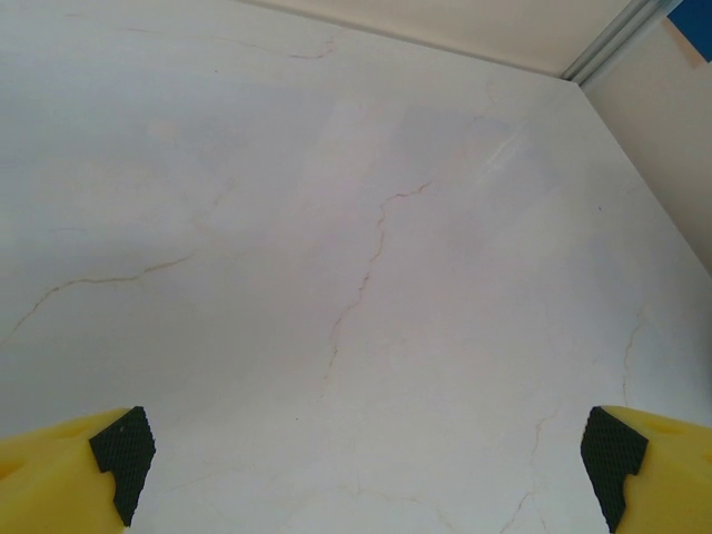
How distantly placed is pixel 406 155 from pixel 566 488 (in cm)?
29.6

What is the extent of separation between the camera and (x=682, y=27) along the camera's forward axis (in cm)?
60.6

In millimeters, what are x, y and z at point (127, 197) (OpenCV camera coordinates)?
(-141, -42, 267)

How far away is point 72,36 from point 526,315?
0.408 m

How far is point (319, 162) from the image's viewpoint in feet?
1.161

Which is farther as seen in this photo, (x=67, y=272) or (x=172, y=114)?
(x=172, y=114)

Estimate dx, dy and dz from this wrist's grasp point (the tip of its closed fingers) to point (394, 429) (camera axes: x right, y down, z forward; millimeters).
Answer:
(22, 65, 174)

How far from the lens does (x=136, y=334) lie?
0.231 m

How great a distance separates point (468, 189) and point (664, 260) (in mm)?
291

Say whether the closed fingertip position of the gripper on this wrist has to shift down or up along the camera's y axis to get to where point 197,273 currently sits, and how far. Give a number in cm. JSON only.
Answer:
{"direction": "up", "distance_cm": 3.1}

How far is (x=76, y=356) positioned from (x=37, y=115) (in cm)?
16.0

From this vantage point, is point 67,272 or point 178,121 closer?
point 67,272

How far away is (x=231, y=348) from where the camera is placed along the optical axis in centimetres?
24.9

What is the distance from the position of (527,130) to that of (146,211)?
45.4 centimetres

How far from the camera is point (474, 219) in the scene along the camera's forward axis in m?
0.404

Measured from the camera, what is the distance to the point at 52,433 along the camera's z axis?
0.080 meters

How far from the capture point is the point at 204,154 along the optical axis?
308mm

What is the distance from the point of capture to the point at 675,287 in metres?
0.502

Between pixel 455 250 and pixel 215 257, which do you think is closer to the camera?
pixel 215 257

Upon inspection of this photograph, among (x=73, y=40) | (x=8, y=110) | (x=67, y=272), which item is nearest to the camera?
(x=67, y=272)

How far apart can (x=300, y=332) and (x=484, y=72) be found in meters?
0.460

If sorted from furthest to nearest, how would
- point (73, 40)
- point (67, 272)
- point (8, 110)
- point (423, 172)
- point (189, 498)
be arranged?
point (423, 172) → point (73, 40) → point (8, 110) → point (67, 272) → point (189, 498)

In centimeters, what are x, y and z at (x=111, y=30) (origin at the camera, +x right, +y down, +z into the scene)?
(-18.6, -17.9, 32.9)

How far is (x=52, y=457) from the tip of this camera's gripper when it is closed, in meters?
0.056

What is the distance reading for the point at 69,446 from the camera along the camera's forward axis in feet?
0.244

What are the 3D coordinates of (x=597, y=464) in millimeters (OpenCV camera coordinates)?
(49, 40, 87)

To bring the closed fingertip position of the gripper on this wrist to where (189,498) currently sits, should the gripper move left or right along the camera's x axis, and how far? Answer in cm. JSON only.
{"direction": "left", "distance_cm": 8.1}
